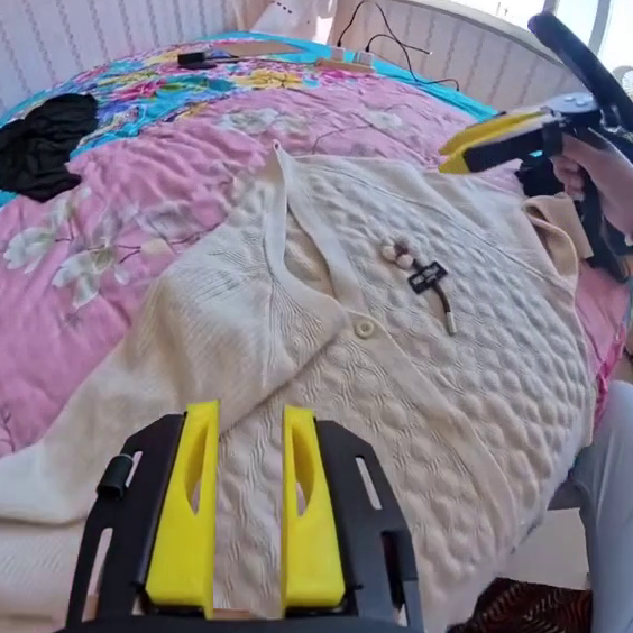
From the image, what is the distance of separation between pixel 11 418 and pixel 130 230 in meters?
0.27

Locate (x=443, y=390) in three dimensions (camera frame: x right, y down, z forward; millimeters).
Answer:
(120, 62, 280)

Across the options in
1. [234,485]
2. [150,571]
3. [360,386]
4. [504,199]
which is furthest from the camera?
[504,199]

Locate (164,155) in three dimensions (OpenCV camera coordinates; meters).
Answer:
(-0.230, -0.281, 0.462)

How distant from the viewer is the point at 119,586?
3.9 cm

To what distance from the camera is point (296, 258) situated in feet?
1.16

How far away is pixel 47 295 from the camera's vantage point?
291 millimetres

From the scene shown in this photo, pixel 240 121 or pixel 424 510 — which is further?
pixel 240 121

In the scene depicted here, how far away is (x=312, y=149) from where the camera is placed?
1.648ft

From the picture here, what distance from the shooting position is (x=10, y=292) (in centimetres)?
28.6

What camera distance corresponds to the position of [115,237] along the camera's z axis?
0.35m

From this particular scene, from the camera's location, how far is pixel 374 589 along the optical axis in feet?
0.17

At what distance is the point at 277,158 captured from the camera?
1.530 ft

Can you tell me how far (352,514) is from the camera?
0.07 m

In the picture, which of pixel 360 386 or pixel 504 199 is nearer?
pixel 360 386

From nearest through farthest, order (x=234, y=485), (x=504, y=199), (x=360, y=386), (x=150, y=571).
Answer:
(x=150, y=571) < (x=234, y=485) < (x=360, y=386) < (x=504, y=199)

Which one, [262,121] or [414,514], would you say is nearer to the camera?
[414,514]

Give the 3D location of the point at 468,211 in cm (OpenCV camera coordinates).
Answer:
(22.5, -16.3, 44.7)

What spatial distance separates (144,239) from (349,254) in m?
0.24

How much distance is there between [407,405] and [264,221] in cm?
26.3

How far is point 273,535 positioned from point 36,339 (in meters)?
0.32

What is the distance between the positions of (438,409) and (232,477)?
18.7cm

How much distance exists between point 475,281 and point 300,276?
0.673ft
